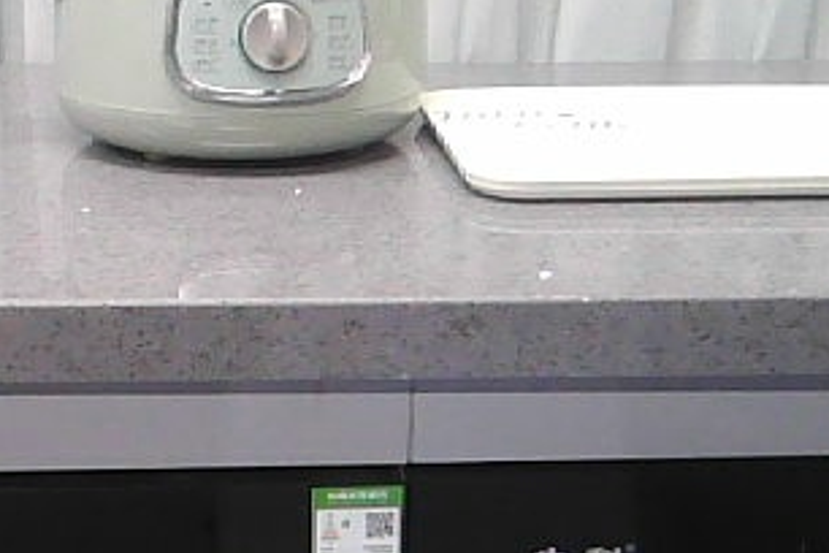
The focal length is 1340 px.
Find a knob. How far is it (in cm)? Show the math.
Pixel: (277, 28)
Opposite edges: (239, 36), (310, 36)
Apparent size = 310 − 239 = 71 px
Real size ≈ 4.1 cm
Depth = focal length × real size / apparent size = 1340 × 4.1 / 71 = 77.4 cm
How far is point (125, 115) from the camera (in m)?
0.805
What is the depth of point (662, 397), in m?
0.632
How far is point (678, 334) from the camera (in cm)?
61.0
